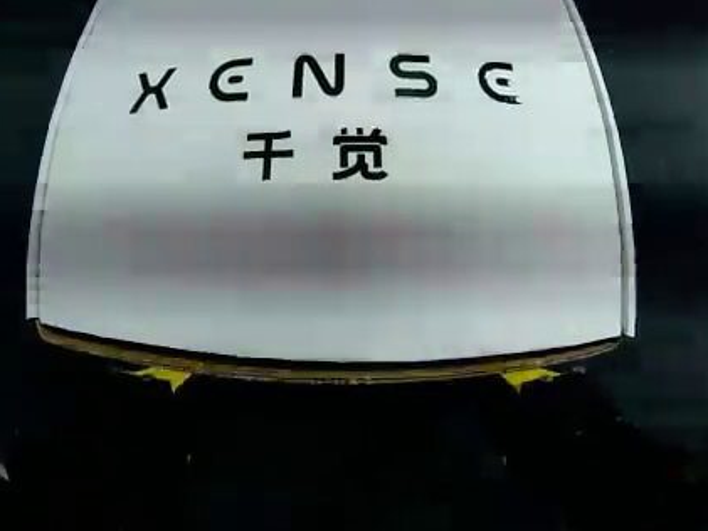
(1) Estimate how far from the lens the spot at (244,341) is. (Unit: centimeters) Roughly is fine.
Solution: 8 cm.
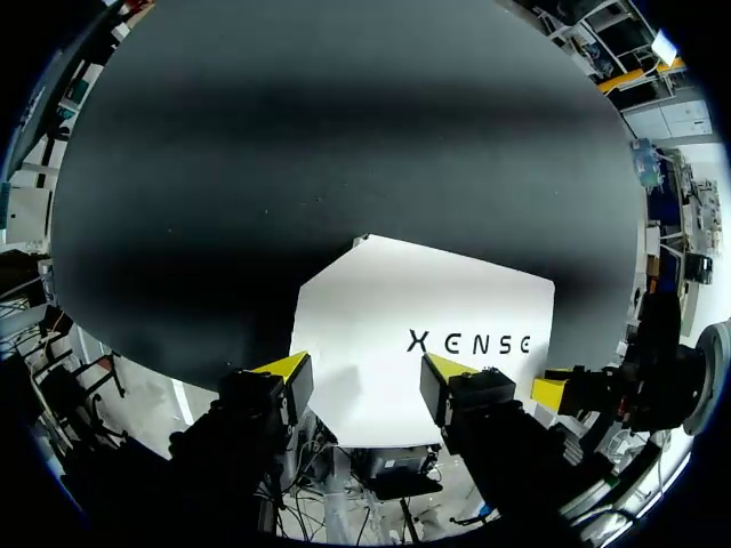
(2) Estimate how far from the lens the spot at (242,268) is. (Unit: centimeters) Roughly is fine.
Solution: 18 cm.
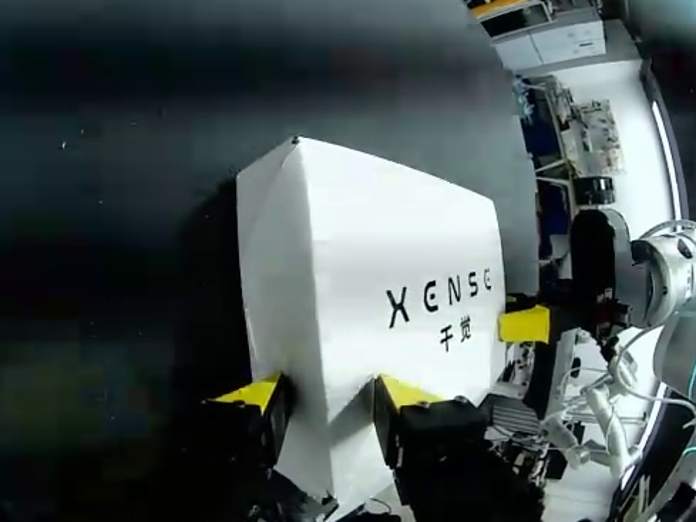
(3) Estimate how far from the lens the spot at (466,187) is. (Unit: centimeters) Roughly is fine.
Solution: 28 cm.
